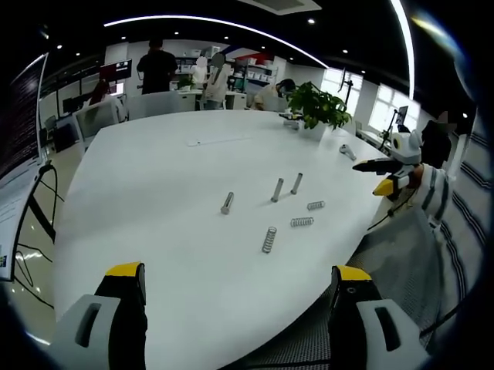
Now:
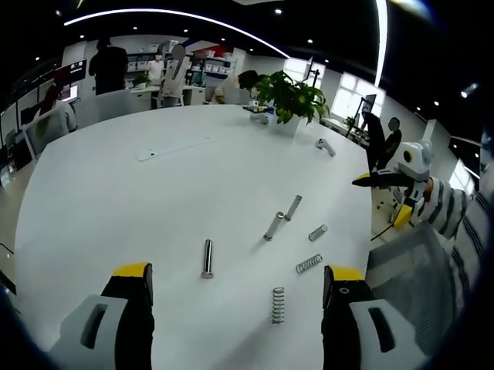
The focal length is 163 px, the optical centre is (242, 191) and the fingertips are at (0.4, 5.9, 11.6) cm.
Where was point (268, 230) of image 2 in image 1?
[274, 194]
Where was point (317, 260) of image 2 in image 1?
[310, 222]
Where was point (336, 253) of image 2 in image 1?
[330, 225]
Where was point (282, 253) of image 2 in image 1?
[283, 211]
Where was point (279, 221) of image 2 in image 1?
[280, 185]
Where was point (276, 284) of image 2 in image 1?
[272, 228]
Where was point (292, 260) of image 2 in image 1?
[289, 216]
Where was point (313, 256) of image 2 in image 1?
[307, 217]
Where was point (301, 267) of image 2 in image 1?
[295, 222]
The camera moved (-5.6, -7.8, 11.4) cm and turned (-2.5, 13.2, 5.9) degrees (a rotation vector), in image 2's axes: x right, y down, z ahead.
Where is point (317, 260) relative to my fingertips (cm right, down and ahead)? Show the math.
Same point in image 1: (310, 222)
Lens distortion: too large to triangulate
Depth ≈ 23.7 cm
Right of the camera ≈ 12.6 cm
Down from the camera ≈ 11.6 cm
From the fingertips = (right, down, depth) - fingertips = (12.6, 11.6, 23.7) - (0.4, 5.9, 11.6) = (12.2, 5.7, 12.1) cm
Between the fingers? no
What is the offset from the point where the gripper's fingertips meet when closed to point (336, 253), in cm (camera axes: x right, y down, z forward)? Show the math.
Same point in image 1: (330, 225)
Lens distortion: too large to triangulate
Depth ≈ 26.5 cm
Right of the camera ≈ 18.2 cm
Down from the camera ≈ 12.0 cm
From the fingertips = (right, down, depth) - fingertips = (18.2, 12.0, 26.5) - (0.4, 5.9, 11.6) = (17.8, 6.1, 14.9) cm
Between the fingers? no
